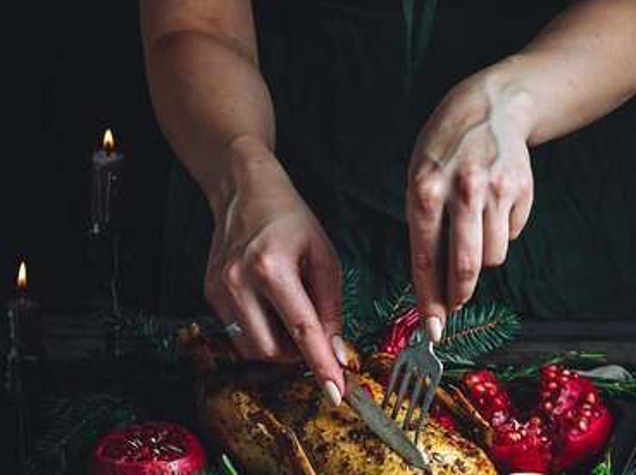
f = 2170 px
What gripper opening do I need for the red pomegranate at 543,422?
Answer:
about 0.3 feet
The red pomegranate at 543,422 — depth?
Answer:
about 4.9 feet
